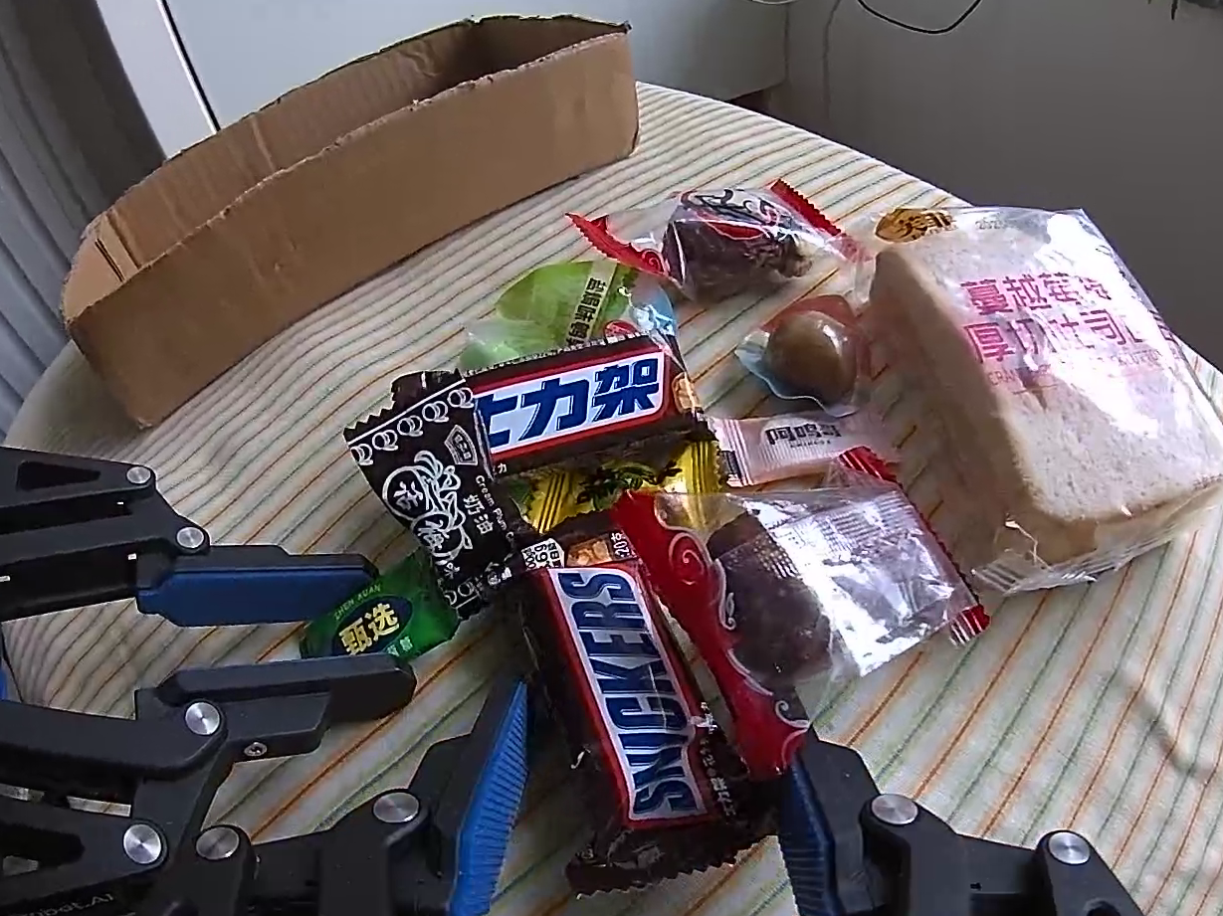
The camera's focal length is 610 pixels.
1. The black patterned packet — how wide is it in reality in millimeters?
24
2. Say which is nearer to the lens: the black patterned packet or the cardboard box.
black patterned packet
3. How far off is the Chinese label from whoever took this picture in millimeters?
140
